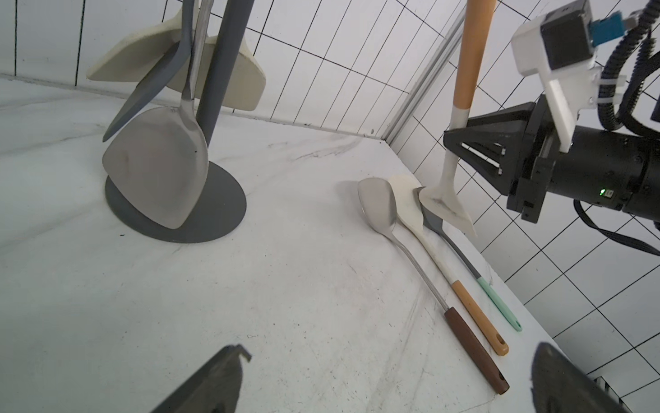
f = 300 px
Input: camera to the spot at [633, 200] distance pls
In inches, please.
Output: Approximately 7.6 inches.
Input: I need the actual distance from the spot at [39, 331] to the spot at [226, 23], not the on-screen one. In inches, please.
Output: My estimate is 10.1 inches.
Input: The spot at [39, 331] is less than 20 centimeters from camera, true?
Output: nope
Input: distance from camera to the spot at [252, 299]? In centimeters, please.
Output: About 33.8 centimeters.
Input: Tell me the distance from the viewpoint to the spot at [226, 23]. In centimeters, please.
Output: About 27.1 centimeters from the camera.
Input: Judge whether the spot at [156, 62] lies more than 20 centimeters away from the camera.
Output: yep
